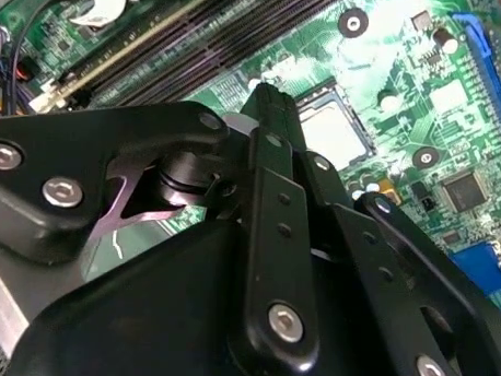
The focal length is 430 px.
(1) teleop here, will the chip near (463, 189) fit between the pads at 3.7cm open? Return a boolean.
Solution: True
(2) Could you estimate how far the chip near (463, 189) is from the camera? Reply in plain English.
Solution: In this image, the depth of the chip near (463, 189) is roughly 20.7cm.
